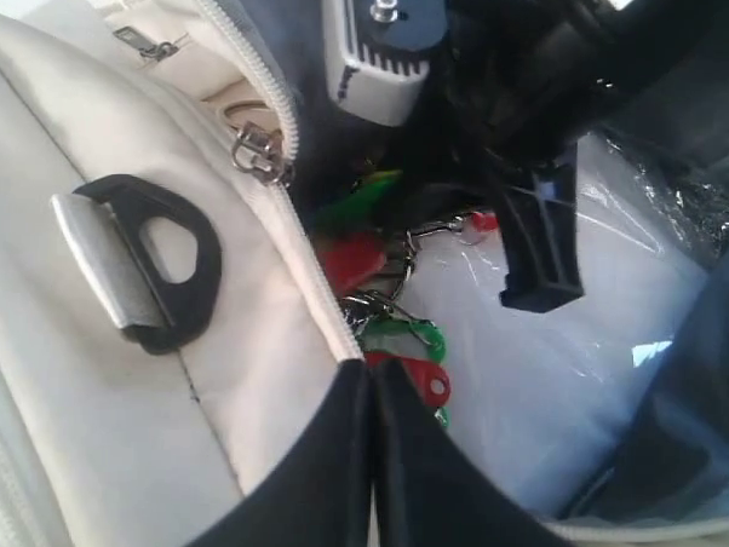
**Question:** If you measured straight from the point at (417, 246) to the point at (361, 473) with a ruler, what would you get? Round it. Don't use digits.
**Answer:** Twenty-one centimetres

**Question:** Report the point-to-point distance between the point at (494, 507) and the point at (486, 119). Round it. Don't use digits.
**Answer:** Twelve centimetres

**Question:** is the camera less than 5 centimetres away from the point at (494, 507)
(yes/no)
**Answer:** No

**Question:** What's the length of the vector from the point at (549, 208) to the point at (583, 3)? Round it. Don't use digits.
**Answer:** Five centimetres

